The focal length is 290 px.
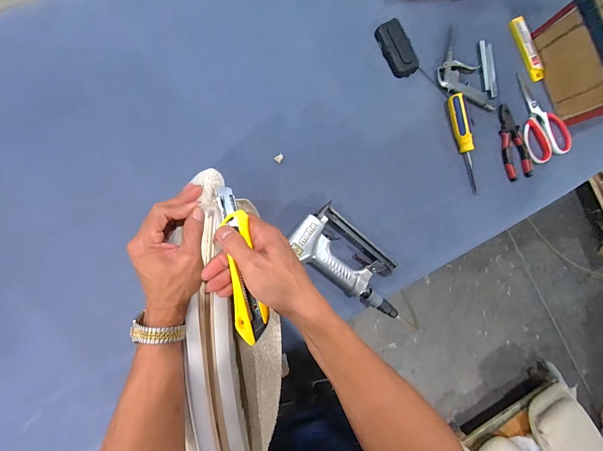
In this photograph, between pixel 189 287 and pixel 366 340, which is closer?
pixel 189 287

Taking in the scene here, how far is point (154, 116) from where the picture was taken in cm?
52.6

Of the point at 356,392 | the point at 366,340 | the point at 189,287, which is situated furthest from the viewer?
the point at 366,340

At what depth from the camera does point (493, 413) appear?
1300mm

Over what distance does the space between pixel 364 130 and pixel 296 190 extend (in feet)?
0.61

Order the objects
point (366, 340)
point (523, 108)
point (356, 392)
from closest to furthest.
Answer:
point (356, 392) < point (523, 108) < point (366, 340)

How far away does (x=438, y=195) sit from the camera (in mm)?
570

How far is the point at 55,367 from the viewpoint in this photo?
48.7cm

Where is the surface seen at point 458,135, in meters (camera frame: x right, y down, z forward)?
(0.314, -0.180, 0.572)

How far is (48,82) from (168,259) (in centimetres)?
47.1

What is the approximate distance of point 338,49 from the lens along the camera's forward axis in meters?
0.55

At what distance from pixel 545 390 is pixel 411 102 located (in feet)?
4.59

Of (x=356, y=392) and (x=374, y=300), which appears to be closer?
(x=356, y=392)

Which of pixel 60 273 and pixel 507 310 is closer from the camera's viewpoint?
pixel 60 273

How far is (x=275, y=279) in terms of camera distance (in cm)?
27.1

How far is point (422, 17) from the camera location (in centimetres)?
57.2

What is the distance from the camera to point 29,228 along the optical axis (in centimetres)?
48.8

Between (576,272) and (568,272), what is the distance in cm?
3.2

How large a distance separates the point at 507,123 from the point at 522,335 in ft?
4.14

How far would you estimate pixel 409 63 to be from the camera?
22.01 inches

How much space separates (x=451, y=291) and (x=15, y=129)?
5.146 feet

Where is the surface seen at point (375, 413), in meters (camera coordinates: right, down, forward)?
(0.071, 0.180, 0.272)

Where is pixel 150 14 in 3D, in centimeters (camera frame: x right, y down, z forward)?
(-27.6, -38.5, 52.2)
